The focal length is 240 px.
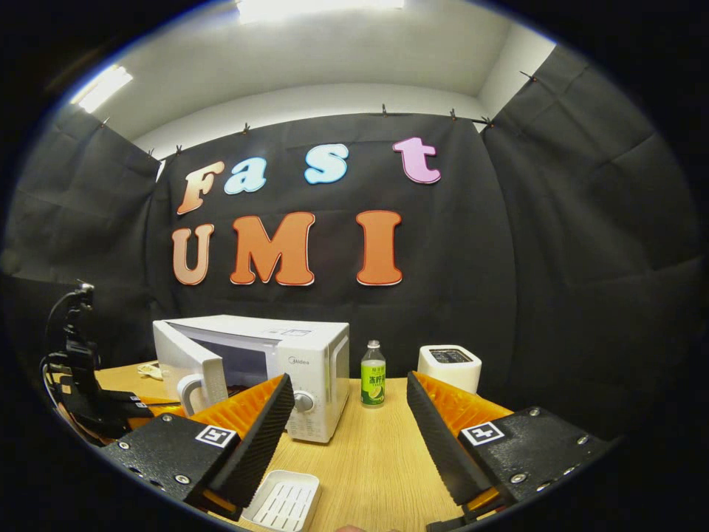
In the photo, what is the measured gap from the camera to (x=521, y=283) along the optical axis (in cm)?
72.7

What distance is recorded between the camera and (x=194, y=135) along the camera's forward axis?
3.652 feet

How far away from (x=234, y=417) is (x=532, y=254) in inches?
37.35

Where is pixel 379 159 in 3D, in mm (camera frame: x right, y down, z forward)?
(108, -503, 884)

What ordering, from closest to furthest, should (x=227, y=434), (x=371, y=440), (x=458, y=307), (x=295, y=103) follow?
(x=227, y=434) < (x=371, y=440) < (x=458, y=307) < (x=295, y=103)

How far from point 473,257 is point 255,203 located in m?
0.897

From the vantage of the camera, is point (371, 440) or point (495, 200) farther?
point (495, 200)

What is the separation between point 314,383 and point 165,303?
971 mm

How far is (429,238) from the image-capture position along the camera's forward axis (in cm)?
81.6

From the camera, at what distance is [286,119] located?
1.051 meters

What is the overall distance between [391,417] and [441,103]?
171.1 centimetres

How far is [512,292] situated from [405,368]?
51.2cm

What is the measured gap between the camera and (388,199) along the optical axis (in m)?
0.854

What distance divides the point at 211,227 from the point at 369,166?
0.741m

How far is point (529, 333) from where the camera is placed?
653mm

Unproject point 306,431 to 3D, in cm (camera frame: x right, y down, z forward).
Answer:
(-8.6, 34.1, 32.3)

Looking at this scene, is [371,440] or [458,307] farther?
[458,307]

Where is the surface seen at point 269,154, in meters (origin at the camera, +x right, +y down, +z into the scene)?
(-0.394, -0.594, 0.939)

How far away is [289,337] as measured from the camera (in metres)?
0.402

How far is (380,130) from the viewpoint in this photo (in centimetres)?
91.6

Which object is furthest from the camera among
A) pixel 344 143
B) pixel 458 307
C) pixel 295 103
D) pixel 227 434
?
pixel 295 103

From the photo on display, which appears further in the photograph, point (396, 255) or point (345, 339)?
point (396, 255)

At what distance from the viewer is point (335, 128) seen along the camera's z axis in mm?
941
